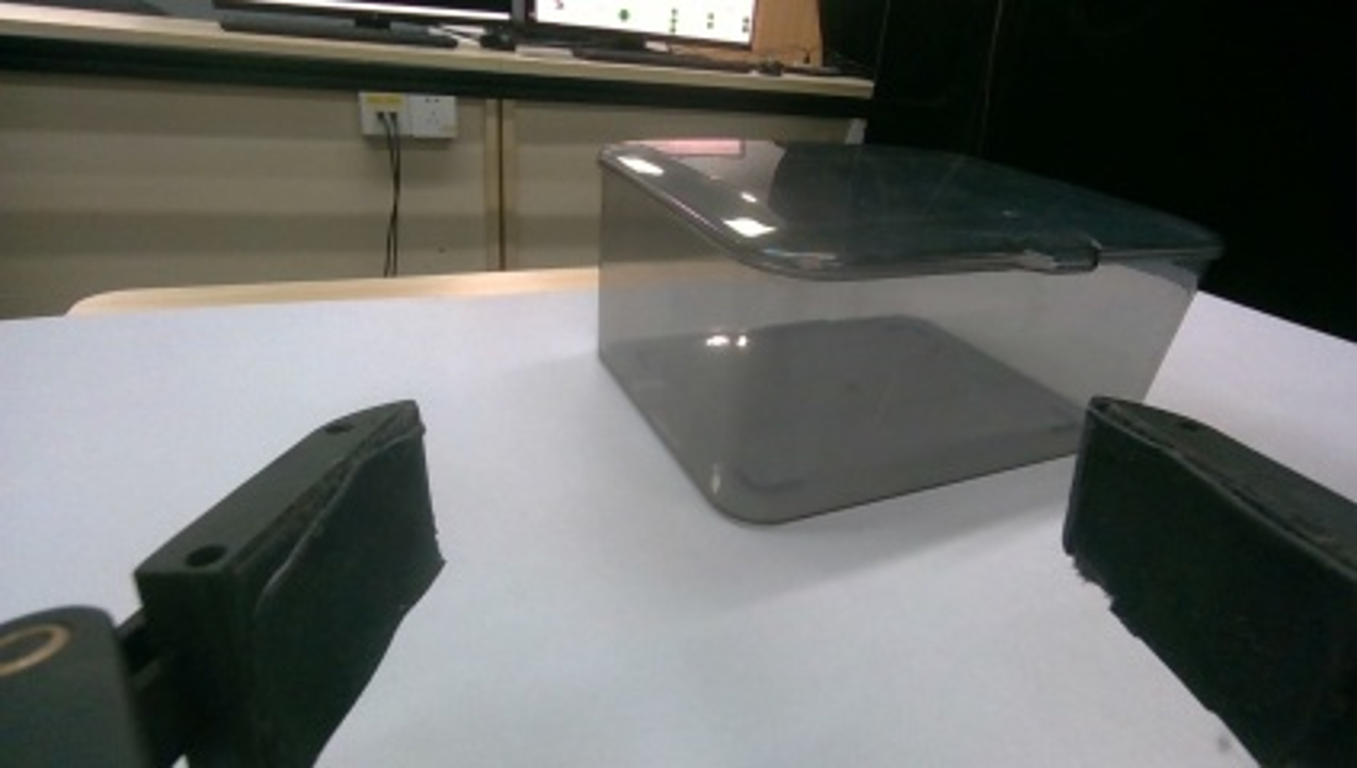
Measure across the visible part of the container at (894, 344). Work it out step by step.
Actual span ≈ 25.5 cm
Opposite edges: (600, 331), (1176, 331)
Span in pixels = 1176 - 600 = 576 px
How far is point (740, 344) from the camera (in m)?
0.224
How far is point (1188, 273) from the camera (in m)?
0.278
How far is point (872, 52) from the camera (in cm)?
186.0
